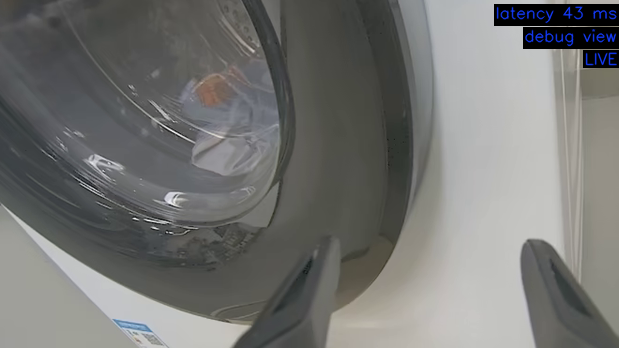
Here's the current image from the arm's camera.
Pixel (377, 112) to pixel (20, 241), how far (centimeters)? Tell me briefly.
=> Approximately 135.3 centimeters.
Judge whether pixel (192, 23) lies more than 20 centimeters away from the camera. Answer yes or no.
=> yes
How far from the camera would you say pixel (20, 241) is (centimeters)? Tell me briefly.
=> Close to 132.3 centimeters.
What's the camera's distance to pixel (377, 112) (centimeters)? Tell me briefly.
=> 22.0 centimeters or so.
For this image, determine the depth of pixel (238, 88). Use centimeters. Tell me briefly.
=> It's about 43.8 centimeters away.
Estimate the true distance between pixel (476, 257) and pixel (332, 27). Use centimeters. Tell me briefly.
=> That's roughly 19.4 centimeters.
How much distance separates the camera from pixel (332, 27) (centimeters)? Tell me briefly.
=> Estimated at 20.7 centimeters.
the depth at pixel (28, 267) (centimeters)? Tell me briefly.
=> Looks like 117.2 centimeters.
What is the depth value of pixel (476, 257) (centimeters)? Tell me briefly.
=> It's roughly 30.8 centimeters from the lens.
